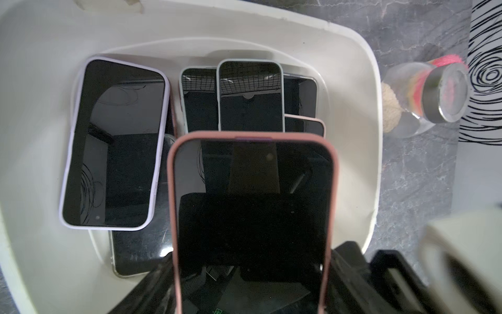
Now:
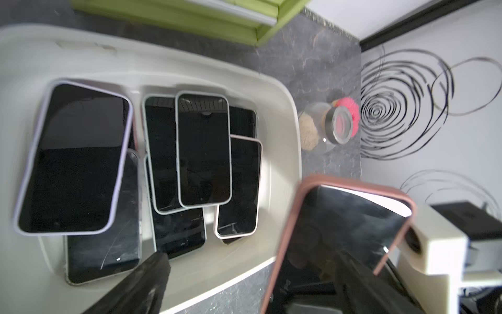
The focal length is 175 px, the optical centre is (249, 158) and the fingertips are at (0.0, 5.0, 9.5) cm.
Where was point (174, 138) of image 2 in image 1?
[215, 120]
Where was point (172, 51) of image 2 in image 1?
out of view
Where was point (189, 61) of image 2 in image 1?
[234, 12]
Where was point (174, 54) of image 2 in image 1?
[214, 3]
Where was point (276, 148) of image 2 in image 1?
[343, 132]
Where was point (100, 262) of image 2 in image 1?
[144, 255]
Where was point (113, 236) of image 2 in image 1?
[155, 232]
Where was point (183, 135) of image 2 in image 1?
[226, 120]
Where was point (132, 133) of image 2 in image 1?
[170, 115]
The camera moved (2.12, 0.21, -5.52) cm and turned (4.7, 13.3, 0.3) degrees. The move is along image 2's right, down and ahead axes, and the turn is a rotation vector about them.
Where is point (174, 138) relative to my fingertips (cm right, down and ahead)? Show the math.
Same point in image 1: (215, 120)
Lens distortion: small
Without the rotation = (215, 120) rotated by (-4.7, -13.3, -0.3) degrees = (171, 133)
Parallax in y = 133 - 138 = -5 px, too small to triangulate
Estimated depth ~ 24.2 cm
Right of the camera = (x - centre x) * depth / focal length = (174 - 249) * 24.2 / 175 = -10.4 cm
Down from the camera = (y - centre y) * depth / focal length = (138 - 158) * 24.2 / 175 = -2.8 cm
Offset = (right, down, depth) - fingertips = (-10.4, -2.8, 24.2) - (0.0, 5.0, 9.5) = (-10.4, -7.8, 14.7) cm
Is that point where the fingertips would close? no
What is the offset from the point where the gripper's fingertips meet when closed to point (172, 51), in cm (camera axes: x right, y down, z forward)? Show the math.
Same point in image 1: out of view, so can't triangulate
Estimated depth ~ 19.3 cm
Right of the camera ~ -8.4 cm
Down from the camera ~ -11.1 cm
Offset = (right, down, depth) - fingertips = (-8.4, -11.1, 19.3) - (0.0, 5.0, 9.5) = (-8.4, -16.1, 9.8) cm
Is that point where the fingertips would close? no
